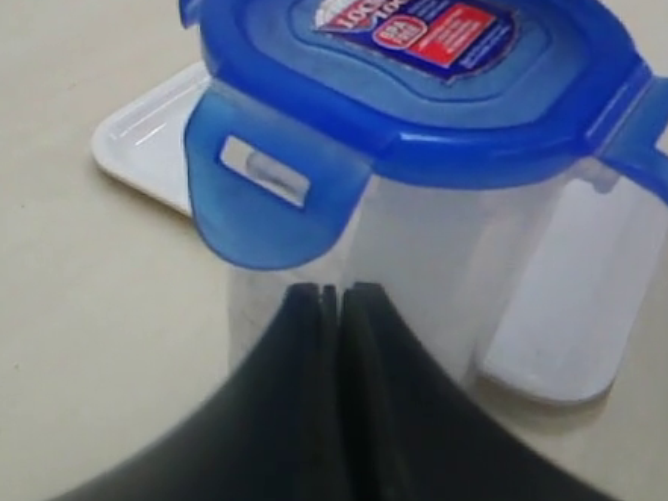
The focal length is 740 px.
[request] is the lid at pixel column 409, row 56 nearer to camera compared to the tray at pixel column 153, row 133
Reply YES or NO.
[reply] YES.
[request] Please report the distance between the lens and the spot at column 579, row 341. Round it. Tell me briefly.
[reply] Looks like 31 cm.
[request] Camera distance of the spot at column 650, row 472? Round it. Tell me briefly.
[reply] I'd say 27 cm.
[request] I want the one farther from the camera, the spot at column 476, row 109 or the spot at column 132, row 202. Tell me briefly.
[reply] The more distant is the spot at column 132, row 202.
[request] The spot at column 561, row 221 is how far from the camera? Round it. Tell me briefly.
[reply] Close to 36 cm.
